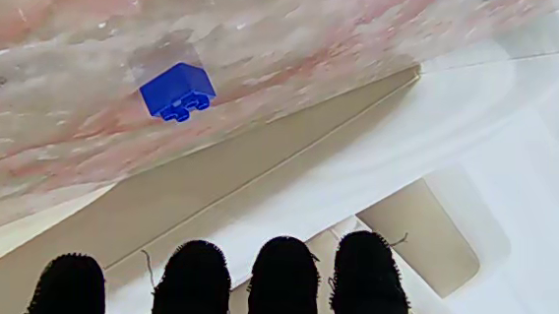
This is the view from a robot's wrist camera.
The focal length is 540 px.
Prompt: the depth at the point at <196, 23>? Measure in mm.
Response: about 272 mm

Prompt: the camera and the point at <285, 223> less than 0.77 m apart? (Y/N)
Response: Y

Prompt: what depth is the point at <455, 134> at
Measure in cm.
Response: about 62.0 cm

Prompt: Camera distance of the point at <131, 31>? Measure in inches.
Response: about 9.9 in

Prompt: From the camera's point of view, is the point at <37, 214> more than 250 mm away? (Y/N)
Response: Y

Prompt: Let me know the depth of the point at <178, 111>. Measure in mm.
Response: about 322 mm

